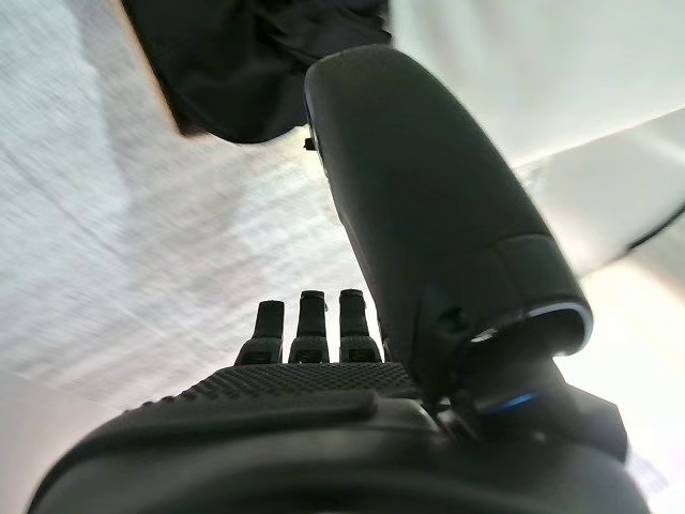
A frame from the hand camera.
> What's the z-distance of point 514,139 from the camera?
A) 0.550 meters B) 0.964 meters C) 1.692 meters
A
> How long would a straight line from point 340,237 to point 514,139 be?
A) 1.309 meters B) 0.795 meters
B
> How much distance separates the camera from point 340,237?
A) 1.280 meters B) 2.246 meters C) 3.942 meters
A
